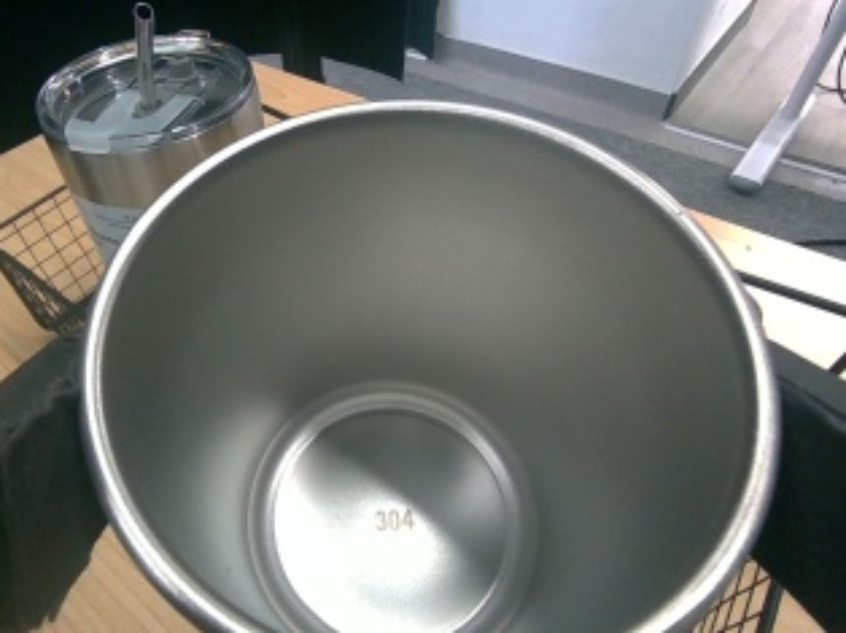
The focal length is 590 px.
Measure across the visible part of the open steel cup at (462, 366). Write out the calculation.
Real span ≈ 7.9 cm
Edge pixels: (84, 366), (769, 366)
Span in pixels = 769 − 84 = 685 px
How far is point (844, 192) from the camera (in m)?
1.469
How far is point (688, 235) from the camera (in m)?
0.076
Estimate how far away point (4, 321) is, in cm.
38.0
